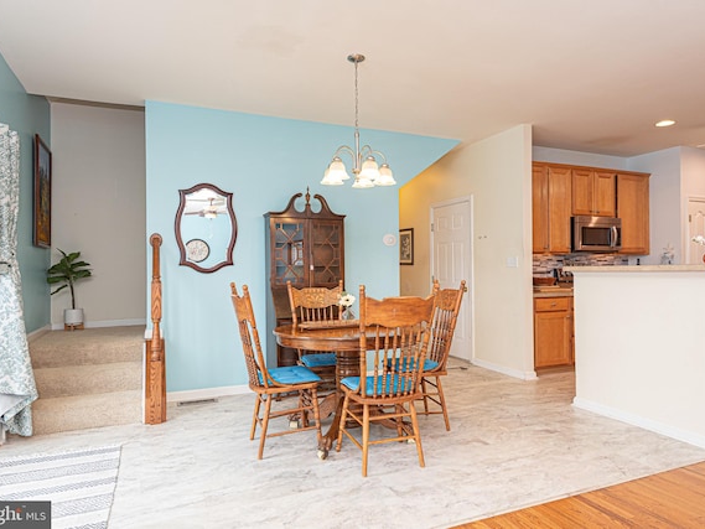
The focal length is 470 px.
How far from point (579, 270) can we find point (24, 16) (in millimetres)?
4316

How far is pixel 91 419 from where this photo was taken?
3.55 m

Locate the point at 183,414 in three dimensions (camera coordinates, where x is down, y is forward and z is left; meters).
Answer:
(1.22, 3.84, 1.37)

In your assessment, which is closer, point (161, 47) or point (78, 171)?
point (161, 47)

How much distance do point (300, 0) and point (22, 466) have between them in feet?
10.4

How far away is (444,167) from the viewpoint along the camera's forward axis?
623cm

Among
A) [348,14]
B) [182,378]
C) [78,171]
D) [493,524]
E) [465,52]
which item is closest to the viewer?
[493,524]

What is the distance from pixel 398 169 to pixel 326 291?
203 cm

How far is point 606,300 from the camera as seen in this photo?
371 cm

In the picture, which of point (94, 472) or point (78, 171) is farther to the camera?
point (78, 171)

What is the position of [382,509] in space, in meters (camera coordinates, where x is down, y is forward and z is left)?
(1.19, 2.27, -0.14)

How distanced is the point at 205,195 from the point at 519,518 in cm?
359

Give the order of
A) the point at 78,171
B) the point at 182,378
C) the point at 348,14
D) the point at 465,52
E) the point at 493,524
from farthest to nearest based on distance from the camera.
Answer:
the point at 78,171, the point at 182,378, the point at 465,52, the point at 348,14, the point at 493,524

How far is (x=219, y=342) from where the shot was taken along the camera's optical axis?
4.44 m

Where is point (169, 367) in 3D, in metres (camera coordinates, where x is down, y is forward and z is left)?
(0.93, 4.29, 1.66)

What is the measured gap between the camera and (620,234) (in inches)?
233

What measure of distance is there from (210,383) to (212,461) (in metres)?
1.59

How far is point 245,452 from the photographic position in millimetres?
3003

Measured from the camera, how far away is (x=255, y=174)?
458 centimetres

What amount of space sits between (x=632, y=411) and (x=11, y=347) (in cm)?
438

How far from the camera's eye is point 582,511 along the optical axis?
7.33 ft

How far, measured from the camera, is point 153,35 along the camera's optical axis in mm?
3024

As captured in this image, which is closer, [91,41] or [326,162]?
[91,41]
